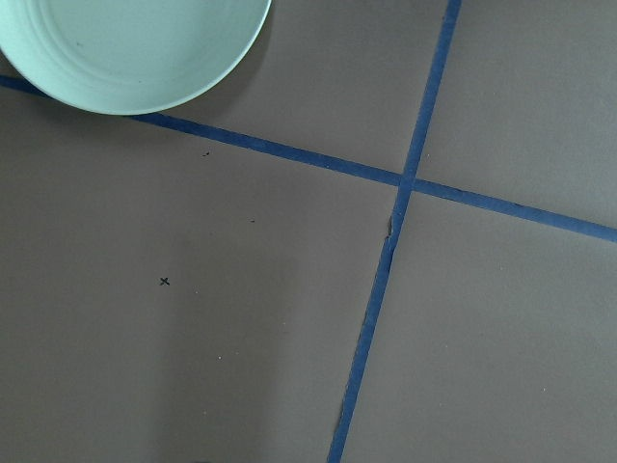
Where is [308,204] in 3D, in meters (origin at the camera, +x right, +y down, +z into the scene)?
(-0.001, -0.020, 0.353)

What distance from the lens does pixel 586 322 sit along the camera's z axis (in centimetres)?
34.7

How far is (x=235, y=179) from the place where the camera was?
0.355m

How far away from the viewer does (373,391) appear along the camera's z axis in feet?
1.152

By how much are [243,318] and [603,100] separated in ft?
1.084

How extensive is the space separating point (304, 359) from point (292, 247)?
0.089m

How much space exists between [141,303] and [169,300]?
23 mm

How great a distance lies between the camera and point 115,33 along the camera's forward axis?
0.352 meters

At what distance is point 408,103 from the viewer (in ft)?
1.152

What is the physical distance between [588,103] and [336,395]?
30.3 cm

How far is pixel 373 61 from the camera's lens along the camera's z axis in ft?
1.154

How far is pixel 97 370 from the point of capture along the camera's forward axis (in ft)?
1.174

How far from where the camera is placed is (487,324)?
1.144ft

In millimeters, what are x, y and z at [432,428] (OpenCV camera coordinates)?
(96, 156, 350)

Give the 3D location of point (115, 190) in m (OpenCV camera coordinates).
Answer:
(-0.156, -0.032, 0.358)

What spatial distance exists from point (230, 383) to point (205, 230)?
12.4 cm

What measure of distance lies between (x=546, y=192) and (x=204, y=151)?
27.1cm

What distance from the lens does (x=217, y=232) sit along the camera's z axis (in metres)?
0.356
